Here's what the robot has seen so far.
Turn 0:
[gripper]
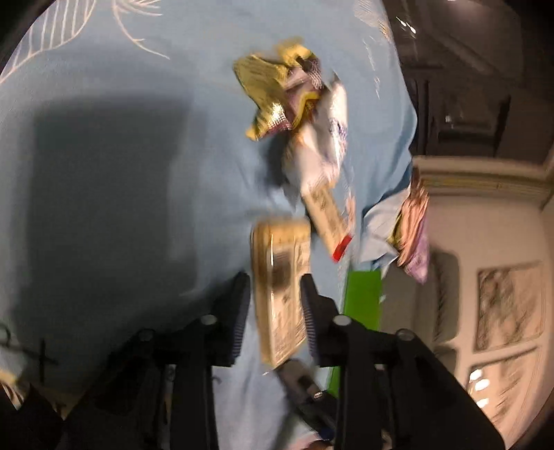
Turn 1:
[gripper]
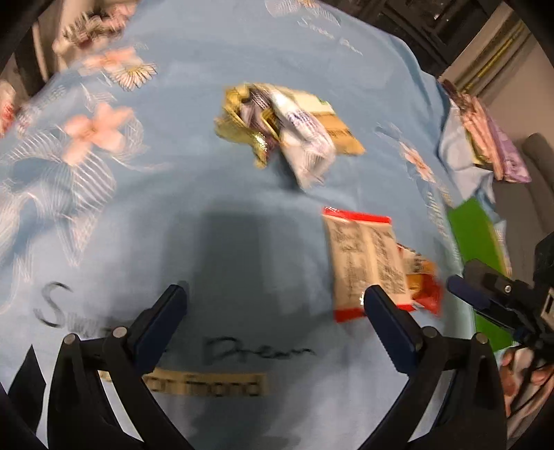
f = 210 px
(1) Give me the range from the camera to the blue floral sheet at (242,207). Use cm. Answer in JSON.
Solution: {"value_cm": 15}
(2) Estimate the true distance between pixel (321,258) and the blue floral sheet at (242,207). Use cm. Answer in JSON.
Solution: {"value_cm": 7}
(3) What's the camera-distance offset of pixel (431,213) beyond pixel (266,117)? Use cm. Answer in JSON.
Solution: {"value_cm": 13}
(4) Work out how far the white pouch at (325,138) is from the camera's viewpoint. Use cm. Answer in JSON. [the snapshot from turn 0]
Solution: {"value_cm": 12}
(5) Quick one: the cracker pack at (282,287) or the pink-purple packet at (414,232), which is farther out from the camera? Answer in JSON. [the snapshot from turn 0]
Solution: {"value": "pink-purple packet"}
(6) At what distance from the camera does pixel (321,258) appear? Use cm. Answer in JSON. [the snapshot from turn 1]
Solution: {"value_cm": 15}
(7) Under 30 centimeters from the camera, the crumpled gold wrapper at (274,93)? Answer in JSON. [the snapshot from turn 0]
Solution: {"value": true}
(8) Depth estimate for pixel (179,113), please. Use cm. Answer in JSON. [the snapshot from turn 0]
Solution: {"value_cm": 7}
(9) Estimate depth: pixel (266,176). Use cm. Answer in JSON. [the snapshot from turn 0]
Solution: {"value_cm": 14}
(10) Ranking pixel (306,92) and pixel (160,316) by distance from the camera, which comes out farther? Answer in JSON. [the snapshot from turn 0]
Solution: {"value": "pixel (306,92)"}
